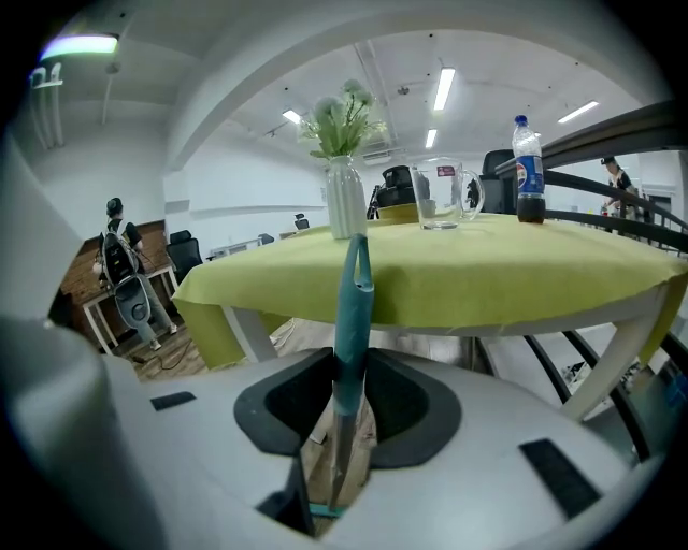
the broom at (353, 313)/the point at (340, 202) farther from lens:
point at (340, 202)
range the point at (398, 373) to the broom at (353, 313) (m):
0.040
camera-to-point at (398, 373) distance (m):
0.072
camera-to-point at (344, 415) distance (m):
0.105
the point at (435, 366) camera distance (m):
0.071
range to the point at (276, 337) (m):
1.171
